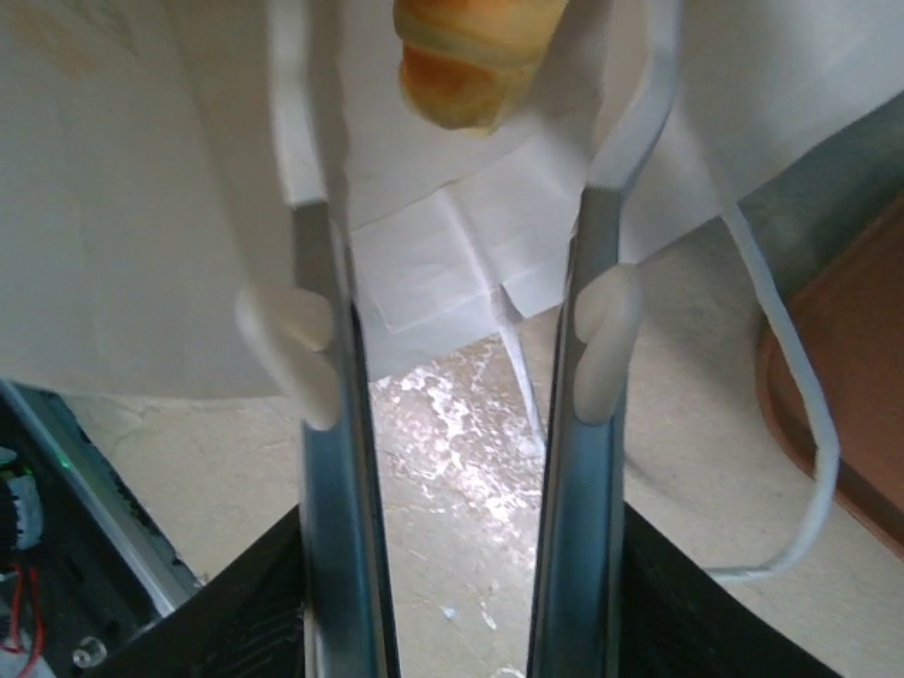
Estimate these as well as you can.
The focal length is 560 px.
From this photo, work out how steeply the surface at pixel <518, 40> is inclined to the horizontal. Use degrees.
57°
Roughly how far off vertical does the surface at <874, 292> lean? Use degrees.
89°
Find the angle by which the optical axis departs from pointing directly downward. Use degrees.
20°
